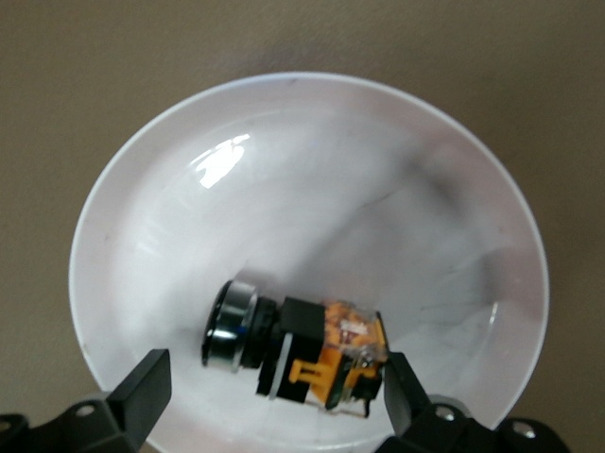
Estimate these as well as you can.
**Question:** What's farther from the viewpoint: the orange switch at (303, 354) or the white plate at (142, 235)?
**Answer:** the white plate

**Question:** How far off is the orange switch at (303, 354) from the white plate at (142, 235)? A rough figure will do.
**Answer:** ~3 inches

**Question:** Tell me which of the spot at (283, 76) and the spot at (498, 142) is more distant from the lens.
**Answer:** the spot at (498, 142)

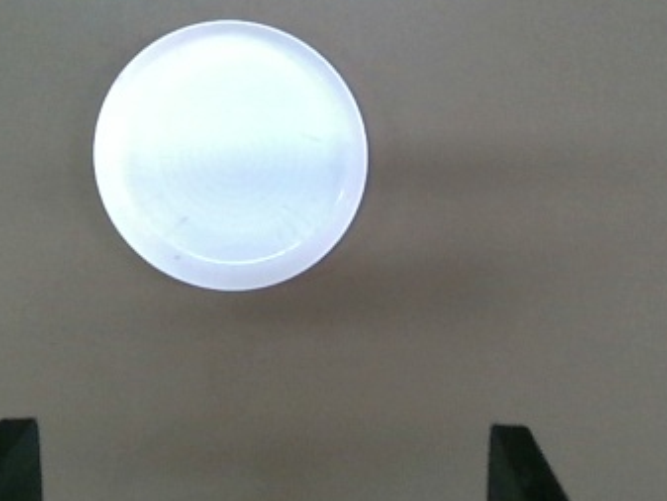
**Question:** How far off is the white plate at (232, 153) from the spot at (412, 167)? A rough figure will do.
**Answer:** ~5 inches

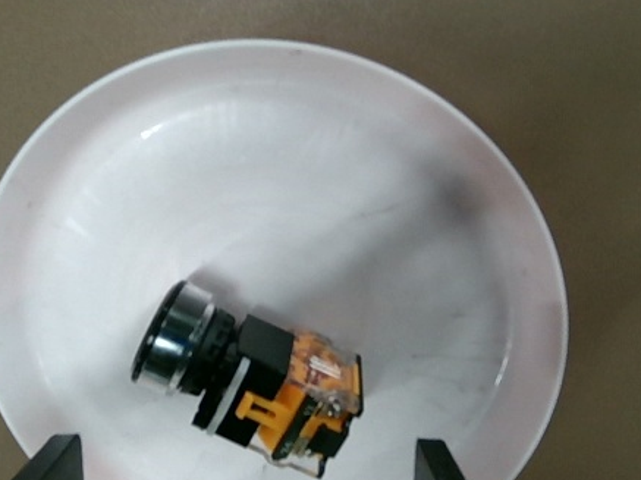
**Question:** How far off is the plate at (405, 185) from the spot at (304, 310)? A rough figure will do.
**Answer:** ~2 inches

